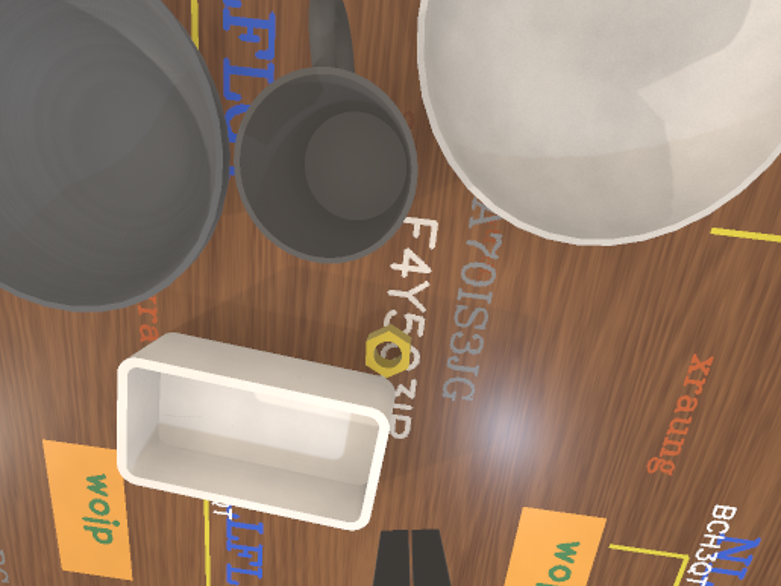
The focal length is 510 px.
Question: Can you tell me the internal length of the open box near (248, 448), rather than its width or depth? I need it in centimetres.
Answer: 14 centimetres.

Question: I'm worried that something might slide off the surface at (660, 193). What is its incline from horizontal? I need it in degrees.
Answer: 47°.

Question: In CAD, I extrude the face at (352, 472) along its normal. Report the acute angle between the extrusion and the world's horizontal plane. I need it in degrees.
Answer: 90°.

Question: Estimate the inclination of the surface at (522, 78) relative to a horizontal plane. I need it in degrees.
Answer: 2°.

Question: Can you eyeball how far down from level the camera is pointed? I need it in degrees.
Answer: 75°.

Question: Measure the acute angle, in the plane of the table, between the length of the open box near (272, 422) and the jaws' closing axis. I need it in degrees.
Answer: 13°.

